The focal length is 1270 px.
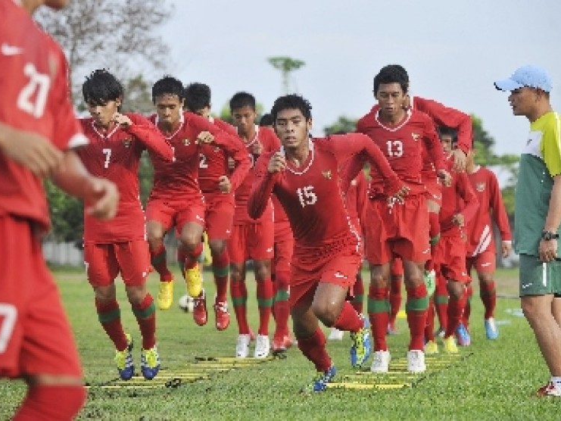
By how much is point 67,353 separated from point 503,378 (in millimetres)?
6779

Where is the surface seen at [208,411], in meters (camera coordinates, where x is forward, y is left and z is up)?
(8.78, 0.50, -1.39)

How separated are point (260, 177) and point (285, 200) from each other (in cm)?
42

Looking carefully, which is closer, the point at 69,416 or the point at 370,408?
the point at 69,416

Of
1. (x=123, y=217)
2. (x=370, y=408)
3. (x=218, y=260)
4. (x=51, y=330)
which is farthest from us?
(x=218, y=260)

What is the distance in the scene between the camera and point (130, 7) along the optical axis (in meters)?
44.4

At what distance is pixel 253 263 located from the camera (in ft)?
50.8

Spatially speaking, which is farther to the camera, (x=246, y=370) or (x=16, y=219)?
(x=246, y=370)

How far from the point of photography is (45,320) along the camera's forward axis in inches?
188

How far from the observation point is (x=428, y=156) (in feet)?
45.1

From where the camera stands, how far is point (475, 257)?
1758 centimetres

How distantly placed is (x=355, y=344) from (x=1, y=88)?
731 centimetres

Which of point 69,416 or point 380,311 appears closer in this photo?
point 69,416

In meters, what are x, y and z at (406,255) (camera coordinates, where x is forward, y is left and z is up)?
(12.38, -1.23, -0.44)

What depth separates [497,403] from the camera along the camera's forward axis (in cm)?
902

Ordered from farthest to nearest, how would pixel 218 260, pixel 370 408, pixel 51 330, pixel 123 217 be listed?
1. pixel 218 260
2. pixel 123 217
3. pixel 370 408
4. pixel 51 330

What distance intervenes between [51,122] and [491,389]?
5.87 m

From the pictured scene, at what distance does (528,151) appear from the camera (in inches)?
377

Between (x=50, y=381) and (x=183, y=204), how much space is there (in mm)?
8970

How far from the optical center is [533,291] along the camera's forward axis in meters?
9.35

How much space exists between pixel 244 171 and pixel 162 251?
4.48ft

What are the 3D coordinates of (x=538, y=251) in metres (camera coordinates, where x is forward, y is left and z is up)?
(9.31, -1.89, -0.30)

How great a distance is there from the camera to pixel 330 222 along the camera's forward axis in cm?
1023
